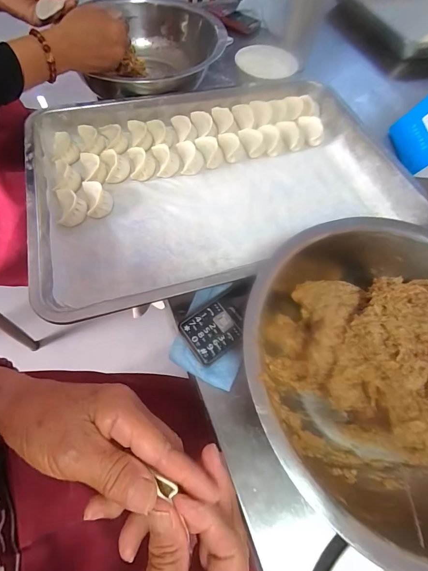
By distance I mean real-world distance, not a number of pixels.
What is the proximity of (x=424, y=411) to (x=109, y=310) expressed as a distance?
0.933 feet

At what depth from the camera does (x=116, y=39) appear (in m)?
0.372

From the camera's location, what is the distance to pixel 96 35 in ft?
1.228

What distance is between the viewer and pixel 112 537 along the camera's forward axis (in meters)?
0.310

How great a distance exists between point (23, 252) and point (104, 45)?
322 millimetres

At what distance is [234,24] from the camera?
66.0 centimetres

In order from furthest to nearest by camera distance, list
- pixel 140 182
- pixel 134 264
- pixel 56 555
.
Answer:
pixel 140 182
pixel 134 264
pixel 56 555

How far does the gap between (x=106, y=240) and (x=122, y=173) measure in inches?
4.31

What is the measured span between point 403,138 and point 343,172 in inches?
5.08

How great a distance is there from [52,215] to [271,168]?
32.2 cm

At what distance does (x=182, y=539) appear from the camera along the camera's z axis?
200 millimetres

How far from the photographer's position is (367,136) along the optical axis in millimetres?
464

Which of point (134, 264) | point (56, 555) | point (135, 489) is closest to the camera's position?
point (135, 489)

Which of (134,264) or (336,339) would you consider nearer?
(336,339)

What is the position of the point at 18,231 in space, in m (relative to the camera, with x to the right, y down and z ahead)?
(-0.298, -0.083, 0.450)

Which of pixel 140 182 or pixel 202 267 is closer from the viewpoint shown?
pixel 202 267

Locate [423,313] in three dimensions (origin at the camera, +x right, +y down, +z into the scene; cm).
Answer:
(18.3, 2.3, 29.2)

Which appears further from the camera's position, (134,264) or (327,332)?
(134,264)

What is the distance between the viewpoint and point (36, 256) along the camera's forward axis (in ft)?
1.058

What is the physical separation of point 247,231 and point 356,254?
134mm

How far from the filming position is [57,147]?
450mm

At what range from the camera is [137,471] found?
202mm

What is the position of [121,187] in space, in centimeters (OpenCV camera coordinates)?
(-13.4, -14.4, 43.4)
